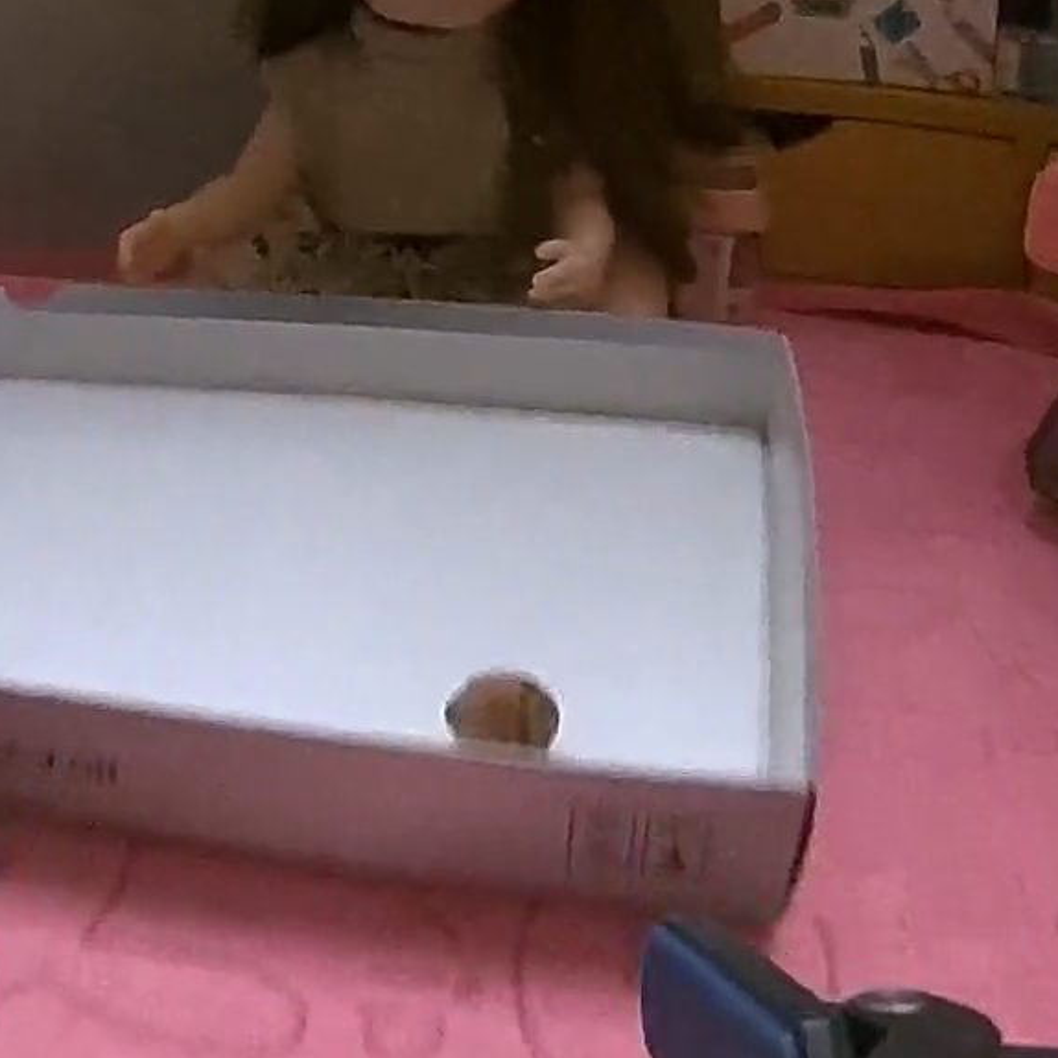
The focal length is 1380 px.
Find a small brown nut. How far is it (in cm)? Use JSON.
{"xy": [502, 706], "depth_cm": 29.4}
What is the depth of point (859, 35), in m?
0.494
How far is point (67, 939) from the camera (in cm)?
25.7
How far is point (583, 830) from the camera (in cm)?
24.8
